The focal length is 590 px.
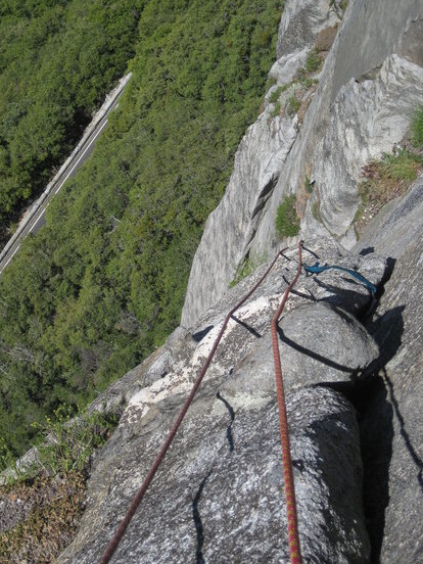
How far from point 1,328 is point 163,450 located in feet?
127

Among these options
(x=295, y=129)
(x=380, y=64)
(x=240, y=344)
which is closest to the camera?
(x=240, y=344)

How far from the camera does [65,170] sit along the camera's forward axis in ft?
161

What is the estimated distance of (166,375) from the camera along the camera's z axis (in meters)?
7.27

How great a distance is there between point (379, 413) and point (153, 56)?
46.8m

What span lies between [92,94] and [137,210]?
64.4 feet

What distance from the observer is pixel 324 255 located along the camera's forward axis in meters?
8.00

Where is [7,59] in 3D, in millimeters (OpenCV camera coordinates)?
(-21007, -22904, 60325)

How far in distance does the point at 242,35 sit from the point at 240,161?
71.4ft

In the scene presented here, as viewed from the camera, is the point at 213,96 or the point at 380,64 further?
the point at 213,96

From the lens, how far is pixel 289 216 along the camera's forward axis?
1384 cm

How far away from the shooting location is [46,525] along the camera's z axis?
6.21 metres

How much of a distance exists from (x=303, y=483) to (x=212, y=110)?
3732cm

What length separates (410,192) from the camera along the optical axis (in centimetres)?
943

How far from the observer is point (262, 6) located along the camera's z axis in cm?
4025

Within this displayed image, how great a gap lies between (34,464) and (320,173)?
817 centimetres

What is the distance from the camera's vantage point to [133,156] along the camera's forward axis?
1615 inches

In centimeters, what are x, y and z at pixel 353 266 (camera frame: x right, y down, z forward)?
(178, -20, 740)

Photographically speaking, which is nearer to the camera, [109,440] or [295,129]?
[109,440]

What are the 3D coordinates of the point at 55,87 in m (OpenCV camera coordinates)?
(-13.74, -17.17, 51.67)

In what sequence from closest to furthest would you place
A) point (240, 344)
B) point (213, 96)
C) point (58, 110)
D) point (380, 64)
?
point (240, 344)
point (380, 64)
point (213, 96)
point (58, 110)

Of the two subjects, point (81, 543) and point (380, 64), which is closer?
point (81, 543)

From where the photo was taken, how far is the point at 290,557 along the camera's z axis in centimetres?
324
